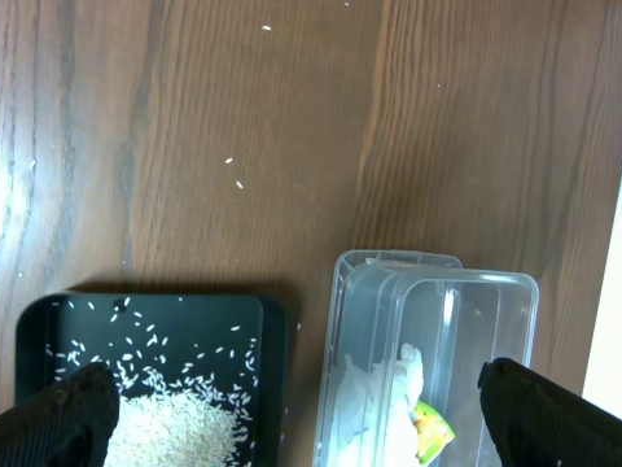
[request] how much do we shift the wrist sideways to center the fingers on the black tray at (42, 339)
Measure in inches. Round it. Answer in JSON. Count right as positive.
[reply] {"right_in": -7}
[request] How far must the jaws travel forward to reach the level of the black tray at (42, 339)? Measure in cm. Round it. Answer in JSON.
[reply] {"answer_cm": 17}
